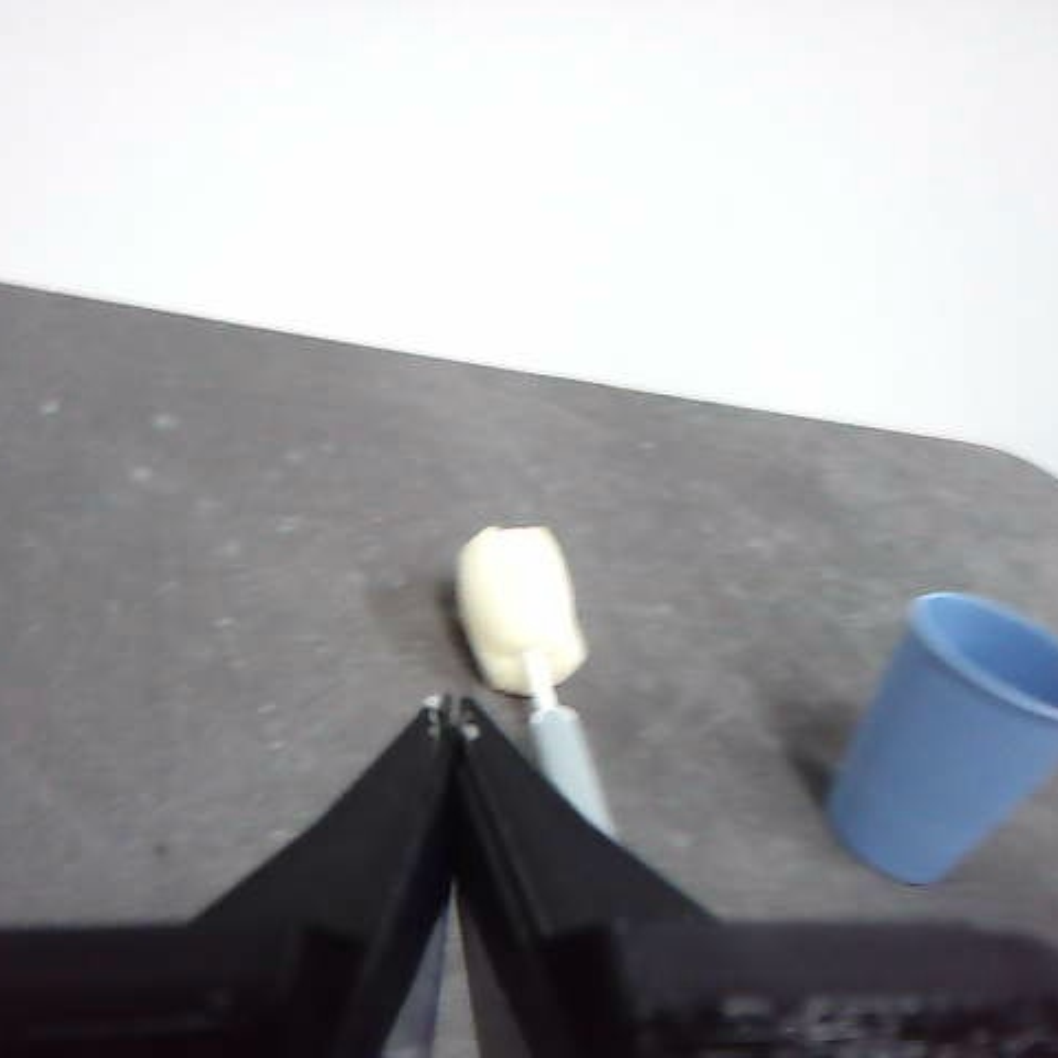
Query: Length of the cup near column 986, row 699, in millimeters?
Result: 127
